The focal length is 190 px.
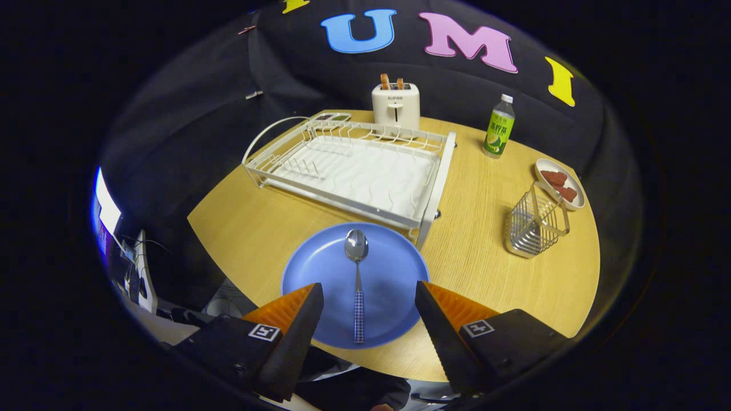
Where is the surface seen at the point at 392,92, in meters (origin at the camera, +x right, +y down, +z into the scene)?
(0.052, -0.328, 0.355)

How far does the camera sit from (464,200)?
1.070 feet

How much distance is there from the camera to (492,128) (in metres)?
0.349

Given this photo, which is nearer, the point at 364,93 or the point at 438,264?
the point at 438,264

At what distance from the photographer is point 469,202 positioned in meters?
0.323

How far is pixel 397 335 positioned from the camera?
0.537ft

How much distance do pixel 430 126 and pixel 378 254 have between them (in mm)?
517

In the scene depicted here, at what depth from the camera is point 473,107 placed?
1.671 ft

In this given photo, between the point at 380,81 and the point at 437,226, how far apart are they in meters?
0.679

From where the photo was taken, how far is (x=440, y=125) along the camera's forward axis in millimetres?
531

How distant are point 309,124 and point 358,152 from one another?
19.1cm

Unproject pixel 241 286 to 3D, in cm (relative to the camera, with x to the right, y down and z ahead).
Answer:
(-22.4, 14.6, 24.4)

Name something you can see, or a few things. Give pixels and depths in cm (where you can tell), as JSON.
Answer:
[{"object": "white dish rack", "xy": [354, 171], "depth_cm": 38.9}, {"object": "green-labelled bottle", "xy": [498, 127], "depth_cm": 33.1}, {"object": "white toaster", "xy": [396, 105], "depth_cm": 36.6}, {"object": "wire basket", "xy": [535, 223]}, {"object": "blue plate", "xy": [325, 274], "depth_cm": 24.2}, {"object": "small oval dish", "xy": [561, 184]}]

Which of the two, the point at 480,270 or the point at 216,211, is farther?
the point at 216,211

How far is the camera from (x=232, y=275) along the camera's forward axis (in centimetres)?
25.7

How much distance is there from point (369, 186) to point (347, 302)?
0.777 feet

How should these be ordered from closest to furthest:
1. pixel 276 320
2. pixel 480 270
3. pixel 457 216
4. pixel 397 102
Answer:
pixel 276 320
pixel 480 270
pixel 457 216
pixel 397 102

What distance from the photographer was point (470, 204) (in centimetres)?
32.0
